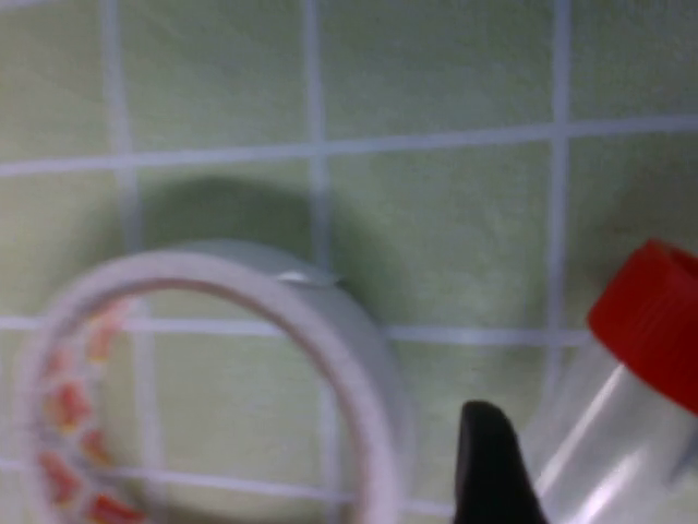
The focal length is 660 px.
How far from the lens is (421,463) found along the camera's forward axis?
173 millimetres

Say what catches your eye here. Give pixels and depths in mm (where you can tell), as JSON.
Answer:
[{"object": "clear test tube", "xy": [611, 438]}, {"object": "red cap", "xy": [654, 317], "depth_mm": 126}]

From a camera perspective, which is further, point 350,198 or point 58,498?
point 58,498

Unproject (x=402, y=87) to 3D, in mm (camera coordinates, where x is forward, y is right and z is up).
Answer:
(154, 14, 42)

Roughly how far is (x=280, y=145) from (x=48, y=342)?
3.33 inches

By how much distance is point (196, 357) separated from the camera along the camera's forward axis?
7.40 inches

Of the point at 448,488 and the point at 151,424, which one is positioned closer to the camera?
the point at 448,488

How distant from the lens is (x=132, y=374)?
190mm

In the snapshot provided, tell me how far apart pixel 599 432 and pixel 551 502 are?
1.9 cm

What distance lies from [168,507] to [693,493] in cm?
14.1

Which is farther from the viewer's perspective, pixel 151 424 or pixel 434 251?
pixel 151 424

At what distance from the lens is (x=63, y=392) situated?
0.190 metres

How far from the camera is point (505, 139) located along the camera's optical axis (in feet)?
0.495

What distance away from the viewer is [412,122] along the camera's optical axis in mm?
155

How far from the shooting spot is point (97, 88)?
0.550 feet

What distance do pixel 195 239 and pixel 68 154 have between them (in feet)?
0.134

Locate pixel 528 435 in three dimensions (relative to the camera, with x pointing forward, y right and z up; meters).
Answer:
(0.155, 0.044, -0.039)

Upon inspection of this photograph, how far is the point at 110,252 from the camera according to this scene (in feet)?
0.594
